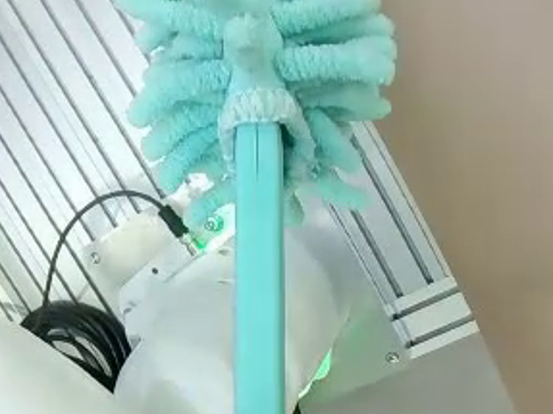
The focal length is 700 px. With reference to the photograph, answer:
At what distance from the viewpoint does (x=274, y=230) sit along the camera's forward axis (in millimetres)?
134

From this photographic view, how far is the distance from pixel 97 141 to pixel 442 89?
34.2 centimetres

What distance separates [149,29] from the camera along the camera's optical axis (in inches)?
5.75

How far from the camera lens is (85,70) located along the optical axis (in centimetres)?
61.4

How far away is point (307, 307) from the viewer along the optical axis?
526mm

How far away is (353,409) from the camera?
149.7 cm

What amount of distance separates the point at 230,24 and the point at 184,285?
40.6 centimetres

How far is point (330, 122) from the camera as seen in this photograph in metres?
0.15

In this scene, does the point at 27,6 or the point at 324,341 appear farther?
the point at 27,6

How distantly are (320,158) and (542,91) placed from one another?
0.987 ft

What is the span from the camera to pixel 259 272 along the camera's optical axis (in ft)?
0.43

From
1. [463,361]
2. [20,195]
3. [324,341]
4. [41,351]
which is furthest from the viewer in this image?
[463,361]

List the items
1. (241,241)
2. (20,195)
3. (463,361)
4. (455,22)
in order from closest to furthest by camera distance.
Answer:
(241,241) → (455,22) → (20,195) → (463,361)

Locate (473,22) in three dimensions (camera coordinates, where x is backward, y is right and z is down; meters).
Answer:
(-0.403, 0.120, -0.113)

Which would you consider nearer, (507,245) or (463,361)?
(507,245)

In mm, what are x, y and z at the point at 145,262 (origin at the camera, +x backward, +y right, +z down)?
(-629, -120, 51)

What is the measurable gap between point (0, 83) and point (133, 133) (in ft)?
0.50

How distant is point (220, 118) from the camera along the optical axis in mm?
141

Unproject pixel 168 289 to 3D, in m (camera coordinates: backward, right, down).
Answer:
(-0.553, -0.087, 0.066)

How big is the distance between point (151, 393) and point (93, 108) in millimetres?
319

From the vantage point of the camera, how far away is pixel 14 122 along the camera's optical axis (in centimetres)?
64.6

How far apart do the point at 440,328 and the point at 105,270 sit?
31.9 cm
